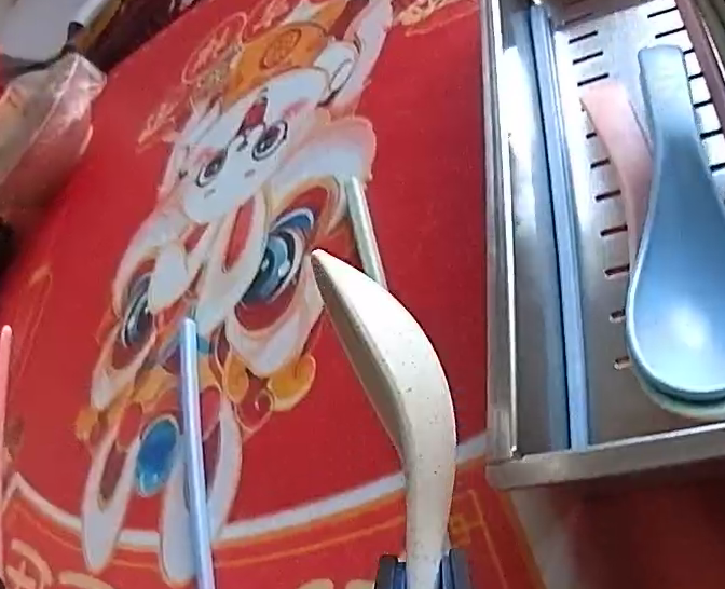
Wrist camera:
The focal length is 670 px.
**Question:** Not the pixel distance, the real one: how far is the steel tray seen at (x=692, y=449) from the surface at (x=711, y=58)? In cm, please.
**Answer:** Approx. 16.9 centimeters.

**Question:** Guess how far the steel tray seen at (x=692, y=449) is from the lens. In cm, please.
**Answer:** Approx. 12.2 centimeters.

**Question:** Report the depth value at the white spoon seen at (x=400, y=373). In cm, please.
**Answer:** Approx. 11.9 centimeters.

